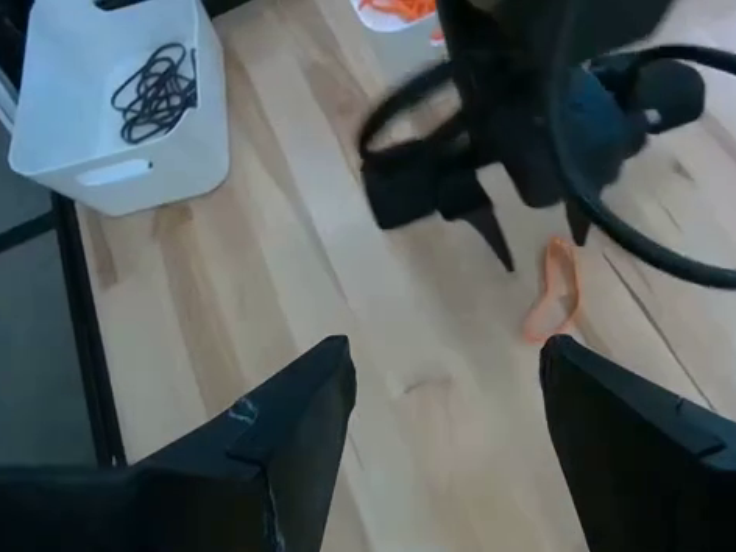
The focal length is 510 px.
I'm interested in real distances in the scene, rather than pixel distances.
Input: Next, the distance between the point at (x=222, y=237) and the point at (x=672, y=485).
Output: ~15.5 inches
Input: So how far is the point at (x=518, y=421) from the point at (x=233, y=442)?
Output: ~11.2 inches
Input: How far back from the lens is the point at (x=233, y=442)?
Output: ~2.5 inches
Input: What's the camera depth reading for the point at (x=674, y=192)?
Output: ~13.5 inches
